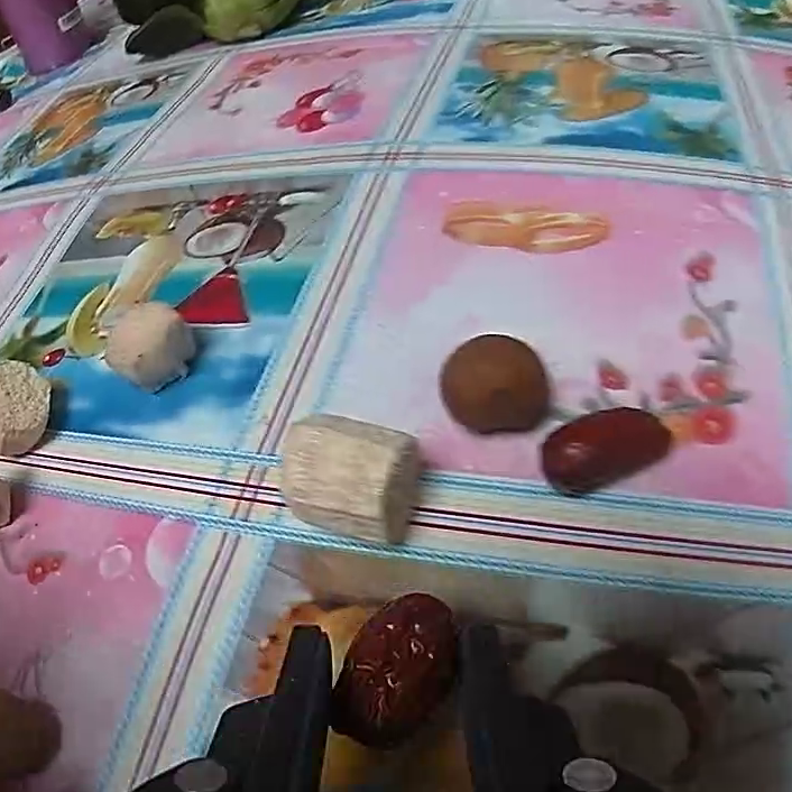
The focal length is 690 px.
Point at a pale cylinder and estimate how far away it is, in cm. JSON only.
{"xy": [352, 480], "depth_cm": 14.2}
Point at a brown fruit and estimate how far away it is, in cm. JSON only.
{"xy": [495, 381], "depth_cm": 15.6}
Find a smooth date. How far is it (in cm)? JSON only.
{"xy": [607, 449], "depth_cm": 14.8}
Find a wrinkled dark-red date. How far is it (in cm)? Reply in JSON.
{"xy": [397, 681], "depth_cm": 11.6}
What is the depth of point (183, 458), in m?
0.183
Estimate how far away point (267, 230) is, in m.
0.235
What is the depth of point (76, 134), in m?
0.338
